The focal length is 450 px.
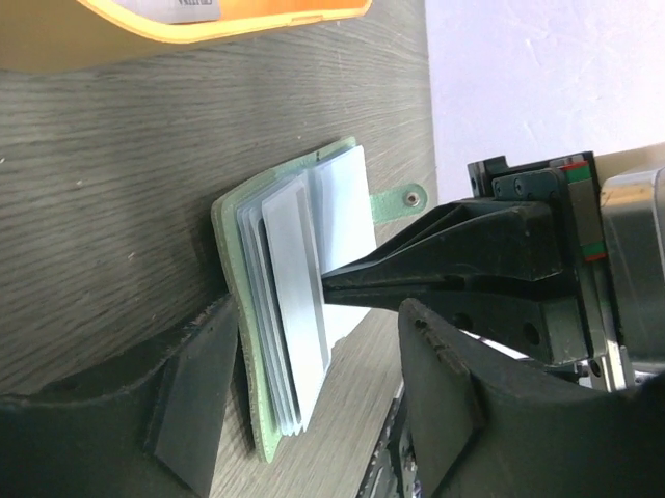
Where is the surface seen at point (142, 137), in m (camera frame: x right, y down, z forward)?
(-0.053, -0.031, 0.125)

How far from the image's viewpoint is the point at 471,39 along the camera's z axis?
600mm

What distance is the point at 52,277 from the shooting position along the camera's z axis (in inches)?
3.85

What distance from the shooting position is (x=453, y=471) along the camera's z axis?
8.5cm

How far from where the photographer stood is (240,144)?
6.76 inches

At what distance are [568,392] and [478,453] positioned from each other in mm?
18

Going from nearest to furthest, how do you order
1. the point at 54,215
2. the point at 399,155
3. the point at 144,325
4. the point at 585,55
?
the point at 54,215, the point at 144,325, the point at 399,155, the point at 585,55

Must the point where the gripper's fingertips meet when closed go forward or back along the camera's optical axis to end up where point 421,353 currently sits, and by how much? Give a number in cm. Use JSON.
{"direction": "back", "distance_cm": 3.9}

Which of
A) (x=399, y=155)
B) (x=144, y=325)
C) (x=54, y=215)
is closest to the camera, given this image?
(x=54, y=215)

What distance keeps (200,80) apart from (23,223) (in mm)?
79

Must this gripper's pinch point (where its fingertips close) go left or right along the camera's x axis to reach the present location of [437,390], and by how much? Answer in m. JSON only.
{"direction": "right", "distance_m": 0.028}

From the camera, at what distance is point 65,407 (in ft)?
0.16

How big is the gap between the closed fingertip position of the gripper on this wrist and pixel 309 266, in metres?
0.05

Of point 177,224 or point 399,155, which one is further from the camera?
point 399,155

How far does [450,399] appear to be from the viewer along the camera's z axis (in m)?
0.09

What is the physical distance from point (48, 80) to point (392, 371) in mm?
335

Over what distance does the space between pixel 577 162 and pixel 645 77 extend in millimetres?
552

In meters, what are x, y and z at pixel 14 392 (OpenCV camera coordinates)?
(-0.065, 0.029, 0.089)

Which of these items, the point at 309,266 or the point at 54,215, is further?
the point at 309,266

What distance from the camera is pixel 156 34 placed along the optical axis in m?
0.07

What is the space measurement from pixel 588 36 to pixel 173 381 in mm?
656

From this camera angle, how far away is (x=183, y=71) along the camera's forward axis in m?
0.14

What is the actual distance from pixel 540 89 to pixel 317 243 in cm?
51.8

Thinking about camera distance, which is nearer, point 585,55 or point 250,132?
point 250,132

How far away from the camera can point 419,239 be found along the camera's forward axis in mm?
206

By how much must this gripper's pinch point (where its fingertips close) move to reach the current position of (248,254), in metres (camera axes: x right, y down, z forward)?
(-0.024, -0.017, 0.007)

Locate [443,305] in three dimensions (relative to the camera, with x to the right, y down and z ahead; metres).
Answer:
(0.044, 0.023, 0.180)
